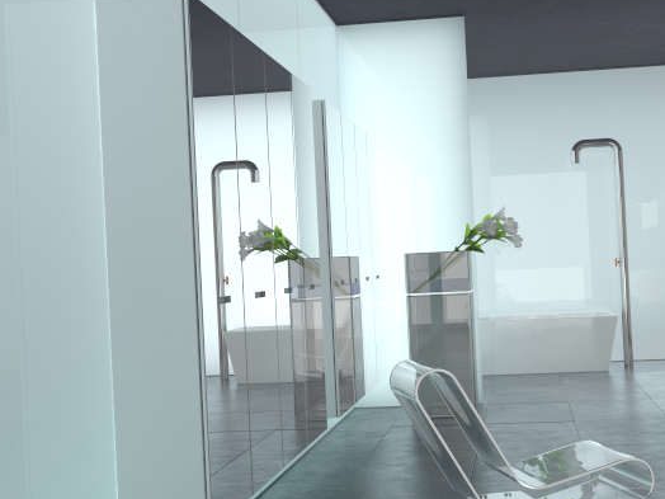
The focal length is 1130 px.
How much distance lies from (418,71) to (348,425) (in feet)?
11.6

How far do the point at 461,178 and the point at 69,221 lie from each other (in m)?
6.97

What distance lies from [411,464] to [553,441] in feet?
4.25

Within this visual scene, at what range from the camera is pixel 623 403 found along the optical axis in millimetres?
10407

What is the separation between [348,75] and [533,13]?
6.28 feet

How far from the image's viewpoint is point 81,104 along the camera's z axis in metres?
4.51

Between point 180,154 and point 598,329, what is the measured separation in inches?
374

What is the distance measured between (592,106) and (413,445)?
23.6 ft

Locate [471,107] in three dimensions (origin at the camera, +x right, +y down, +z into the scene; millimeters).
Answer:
(1824, -1863, 14692)

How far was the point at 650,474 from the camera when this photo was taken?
5830mm

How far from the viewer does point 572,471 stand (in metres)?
5.84

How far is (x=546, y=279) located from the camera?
14520 mm

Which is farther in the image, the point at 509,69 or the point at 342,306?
the point at 509,69

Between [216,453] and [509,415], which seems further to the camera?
[509,415]

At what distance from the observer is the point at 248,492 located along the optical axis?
5199 mm

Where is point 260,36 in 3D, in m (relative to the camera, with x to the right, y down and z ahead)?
(-0.49, -1.46, 7.76)

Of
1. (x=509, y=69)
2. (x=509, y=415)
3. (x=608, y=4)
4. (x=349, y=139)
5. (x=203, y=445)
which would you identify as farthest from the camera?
(x=509, y=69)

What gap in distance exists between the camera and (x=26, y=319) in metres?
3.91

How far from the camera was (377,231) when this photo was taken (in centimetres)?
1037

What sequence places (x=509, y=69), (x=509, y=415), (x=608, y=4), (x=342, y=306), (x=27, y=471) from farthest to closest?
(x=509, y=69) → (x=608, y=4) → (x=509, y=415) → (x=342, y=306) → (x=27, y=471)

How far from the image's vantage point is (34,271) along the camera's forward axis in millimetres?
4002

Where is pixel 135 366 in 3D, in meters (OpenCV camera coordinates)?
(-0.81, 0.48, 4.66)

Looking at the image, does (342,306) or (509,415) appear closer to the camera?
(342,306)
